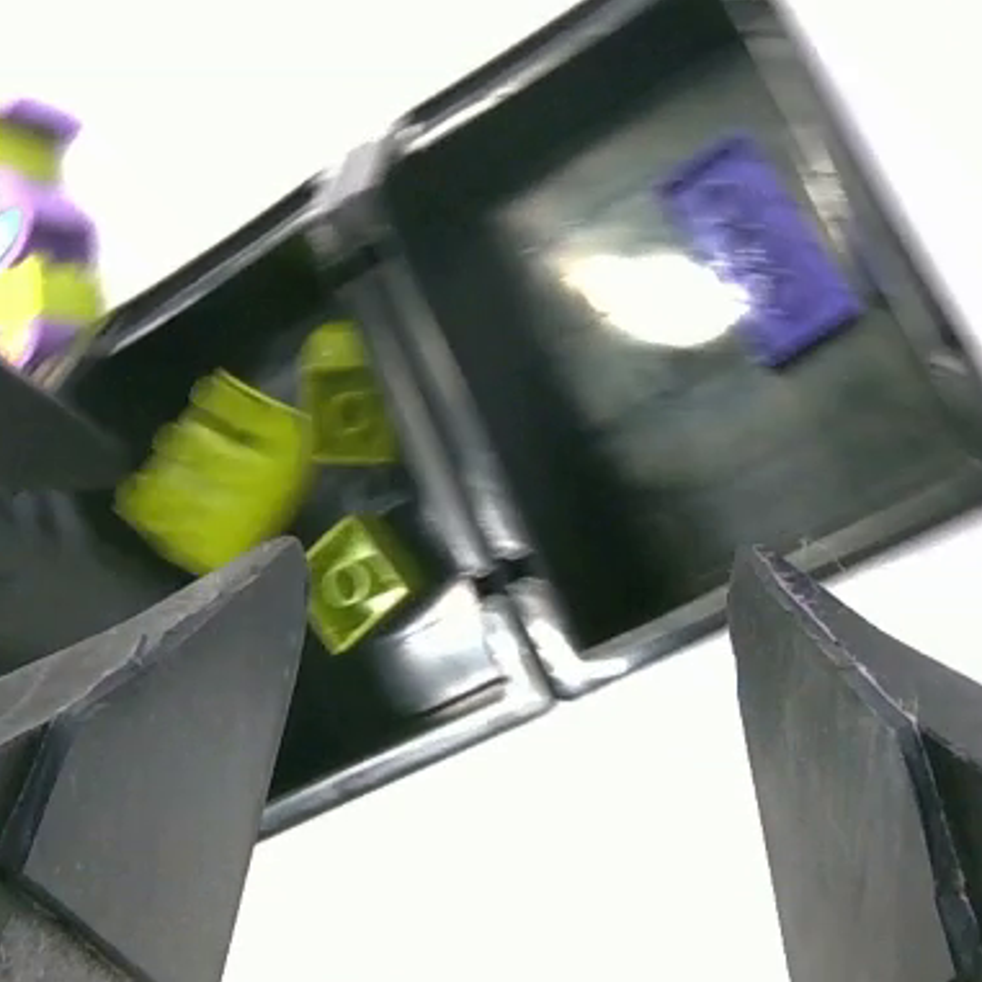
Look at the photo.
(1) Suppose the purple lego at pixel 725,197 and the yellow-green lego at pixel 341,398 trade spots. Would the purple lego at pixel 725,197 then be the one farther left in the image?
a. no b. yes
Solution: b
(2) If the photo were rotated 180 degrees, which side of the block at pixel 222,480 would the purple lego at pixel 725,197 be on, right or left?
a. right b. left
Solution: b
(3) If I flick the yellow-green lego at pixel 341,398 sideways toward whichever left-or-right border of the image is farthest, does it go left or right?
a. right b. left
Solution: a
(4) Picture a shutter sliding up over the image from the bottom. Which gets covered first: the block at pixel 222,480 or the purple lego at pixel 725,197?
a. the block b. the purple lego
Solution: a
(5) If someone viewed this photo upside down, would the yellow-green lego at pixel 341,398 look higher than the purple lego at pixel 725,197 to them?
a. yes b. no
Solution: a
